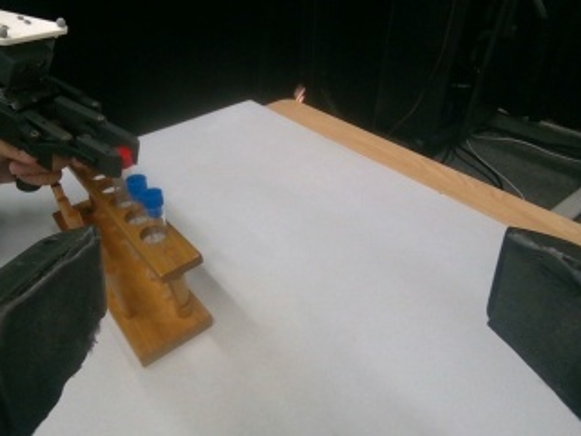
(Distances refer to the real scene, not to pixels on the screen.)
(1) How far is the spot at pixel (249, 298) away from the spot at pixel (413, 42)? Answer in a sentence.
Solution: It's about 1.399m.
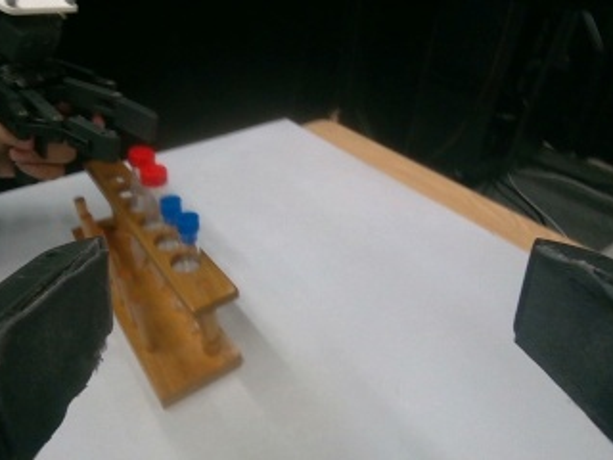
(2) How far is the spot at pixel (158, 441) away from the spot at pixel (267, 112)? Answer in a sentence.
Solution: It's about 1.446m.
